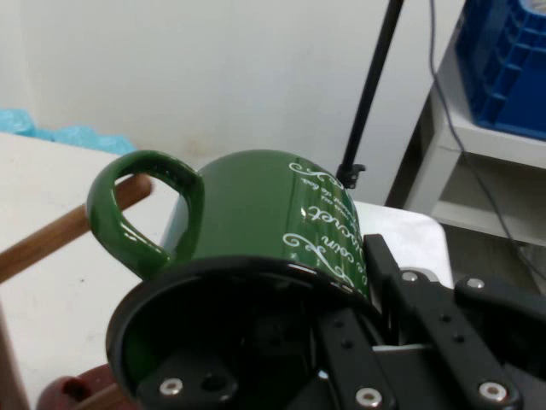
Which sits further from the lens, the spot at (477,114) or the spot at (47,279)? the spot at (477,114)
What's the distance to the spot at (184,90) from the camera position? approximately 1.013 meters
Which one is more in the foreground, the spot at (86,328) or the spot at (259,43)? the spot at (86,328)
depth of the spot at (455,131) approximately 0.934 meters
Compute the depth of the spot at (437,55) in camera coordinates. approximately 0.939 meters
